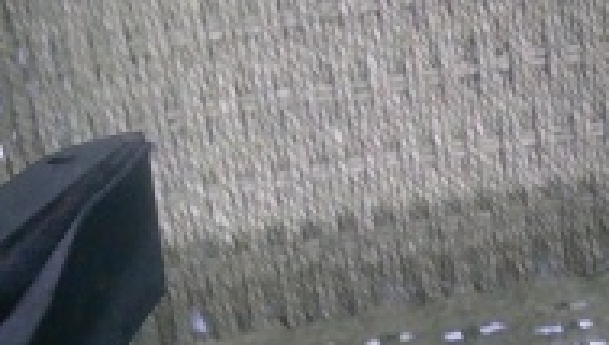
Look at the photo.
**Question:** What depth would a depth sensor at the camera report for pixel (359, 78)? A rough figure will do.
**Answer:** 10 inches

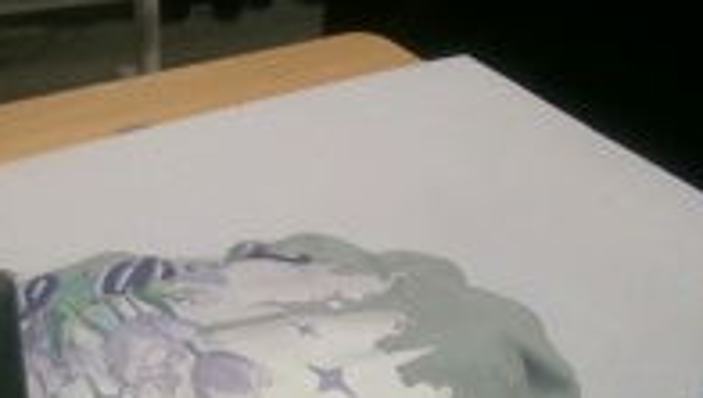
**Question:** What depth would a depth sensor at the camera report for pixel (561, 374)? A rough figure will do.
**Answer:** 11 inches

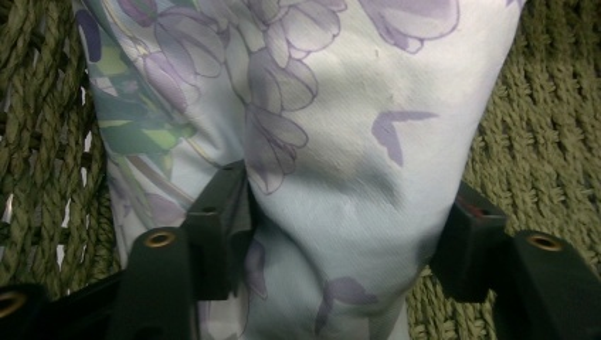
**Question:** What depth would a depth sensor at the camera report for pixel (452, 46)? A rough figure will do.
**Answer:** 2 inches

